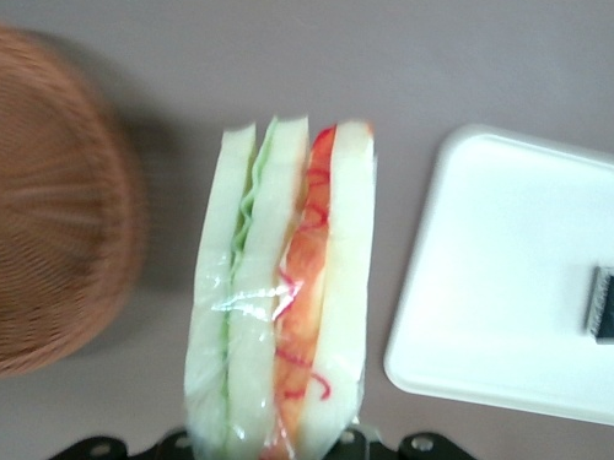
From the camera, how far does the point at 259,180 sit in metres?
0.12

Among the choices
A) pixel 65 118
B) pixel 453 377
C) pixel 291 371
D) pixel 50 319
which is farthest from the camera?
pixel 453 377

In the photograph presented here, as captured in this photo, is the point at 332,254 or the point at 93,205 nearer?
the point at 332,254

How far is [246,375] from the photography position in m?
0.10

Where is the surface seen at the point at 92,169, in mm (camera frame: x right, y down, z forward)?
(-179, -51, 412)

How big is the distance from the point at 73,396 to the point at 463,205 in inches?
16.60

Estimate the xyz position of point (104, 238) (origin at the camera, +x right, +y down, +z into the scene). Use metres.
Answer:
(-0.175, 0.007, 0.429)

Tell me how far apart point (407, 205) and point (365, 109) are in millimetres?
95

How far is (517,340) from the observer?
1.517 ft

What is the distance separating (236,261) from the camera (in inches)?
4.50

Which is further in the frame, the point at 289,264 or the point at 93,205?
the point at 93,205

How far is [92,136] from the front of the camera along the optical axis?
40.1cm

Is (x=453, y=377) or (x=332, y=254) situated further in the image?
(x=453, y=377)

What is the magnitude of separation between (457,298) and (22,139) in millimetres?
406

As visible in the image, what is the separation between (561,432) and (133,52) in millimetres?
563

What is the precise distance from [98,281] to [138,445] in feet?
0.63

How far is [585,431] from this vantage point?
1.625 feet

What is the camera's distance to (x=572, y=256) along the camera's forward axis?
1.434ft

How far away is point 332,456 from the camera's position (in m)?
0.11

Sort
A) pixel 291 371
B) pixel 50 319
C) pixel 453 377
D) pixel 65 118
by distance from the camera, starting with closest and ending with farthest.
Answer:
pixel 291 371
pixel 65 118
pixel 50 319
pixel 453 377

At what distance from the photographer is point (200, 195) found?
16.96 inches

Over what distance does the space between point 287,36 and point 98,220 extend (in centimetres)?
22.6

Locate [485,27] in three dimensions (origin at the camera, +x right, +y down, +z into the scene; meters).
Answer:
(0.153, -0.173, 0.390)
